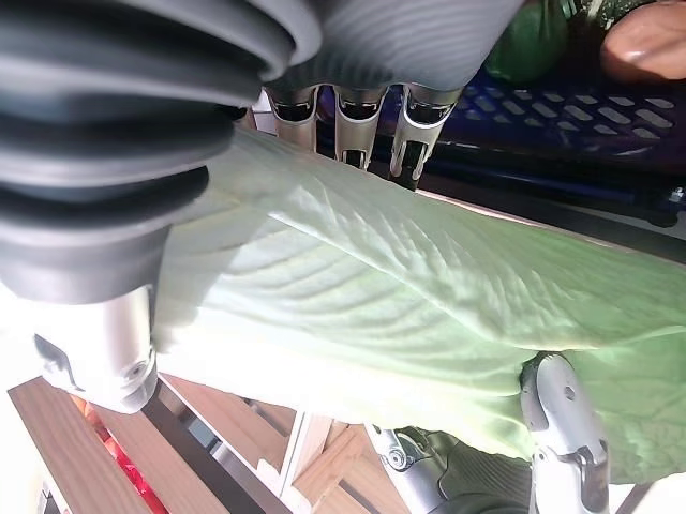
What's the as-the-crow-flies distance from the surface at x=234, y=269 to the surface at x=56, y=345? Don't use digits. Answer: four centimetres
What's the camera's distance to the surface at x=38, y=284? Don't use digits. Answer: five centimetres
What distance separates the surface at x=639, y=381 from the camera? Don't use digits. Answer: eleven centimetres
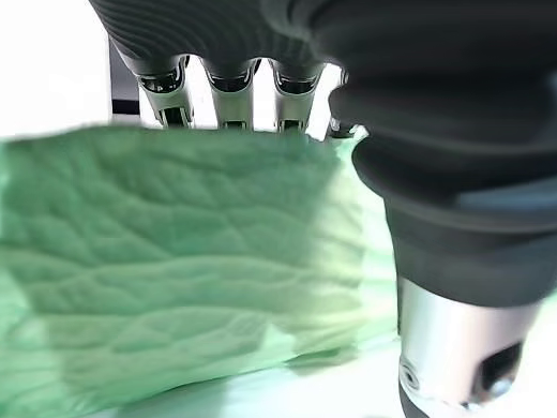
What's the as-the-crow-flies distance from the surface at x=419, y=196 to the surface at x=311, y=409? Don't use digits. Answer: eight centimetres
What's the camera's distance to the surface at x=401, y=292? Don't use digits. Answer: seven centimetres
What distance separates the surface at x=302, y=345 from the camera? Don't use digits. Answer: eleven centimetres
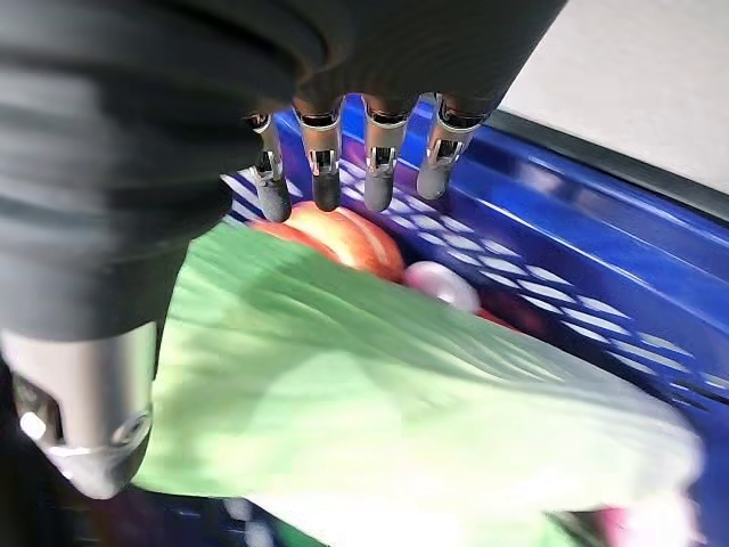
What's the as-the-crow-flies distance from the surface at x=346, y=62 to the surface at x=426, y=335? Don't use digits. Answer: thirteen centimetres
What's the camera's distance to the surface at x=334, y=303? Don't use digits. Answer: seventeen centimetres
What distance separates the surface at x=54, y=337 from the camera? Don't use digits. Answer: five centimetres
